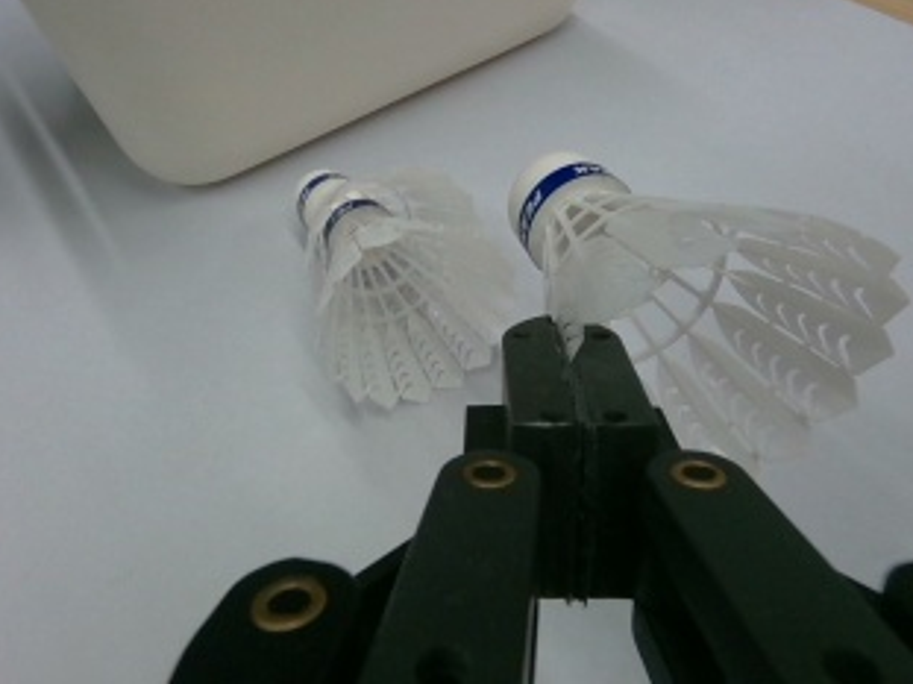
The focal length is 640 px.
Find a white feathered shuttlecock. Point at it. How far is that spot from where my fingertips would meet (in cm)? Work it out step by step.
Where the fingertips would meet: at (551, 368), depth ≈ 11.2 cm
White feathered shuttlecock: at (747, 295), depth ≈ 13.3 cm
Forward = object depth − fingertip depth = 13.3 − 11.2 = 2.1 cm
Right of the fingertips ≈ 4.2 cm
Down from the fingertips ≈ -1.4 cm
Distance = √(forward² + right² + down²) = √(2.1² + 4.2² + (-1.4)²) = 4.9 cm
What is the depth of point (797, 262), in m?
0.120
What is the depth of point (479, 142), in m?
0.291
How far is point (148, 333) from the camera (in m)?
0.231
